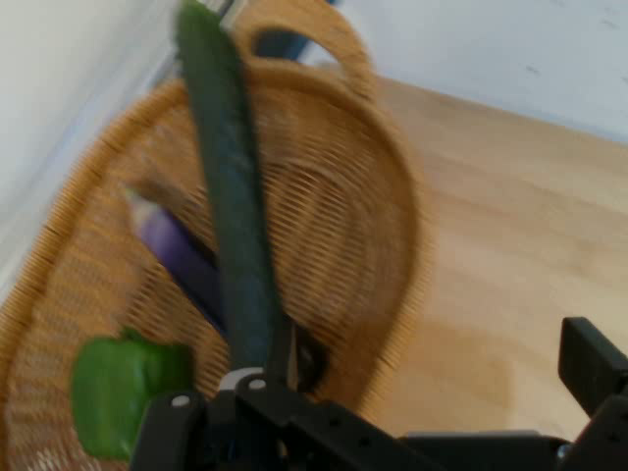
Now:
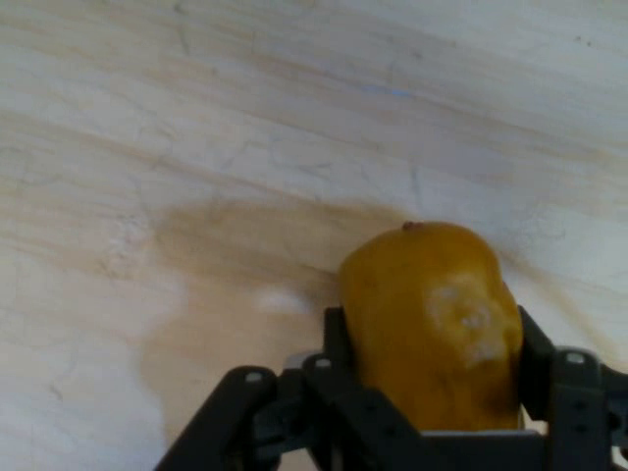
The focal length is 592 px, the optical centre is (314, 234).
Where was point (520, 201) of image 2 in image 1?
out of view
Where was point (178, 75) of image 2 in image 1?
out of view
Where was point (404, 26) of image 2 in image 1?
out of view
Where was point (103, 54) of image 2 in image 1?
out of view
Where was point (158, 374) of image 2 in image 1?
out of view
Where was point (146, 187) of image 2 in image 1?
out of view
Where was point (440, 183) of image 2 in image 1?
out of view
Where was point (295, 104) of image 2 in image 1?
out of view
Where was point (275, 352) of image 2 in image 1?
out of view
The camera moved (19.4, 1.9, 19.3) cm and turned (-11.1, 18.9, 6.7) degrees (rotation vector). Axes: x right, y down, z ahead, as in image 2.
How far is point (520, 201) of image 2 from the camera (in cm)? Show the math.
Match in image 1: out of view, so can't triangulate
Estimated depth: about 22.7 cm
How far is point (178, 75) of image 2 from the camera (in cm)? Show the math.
Match in image 1: out of view, so can't triangulate
Estimated depth: about 22.5 cm
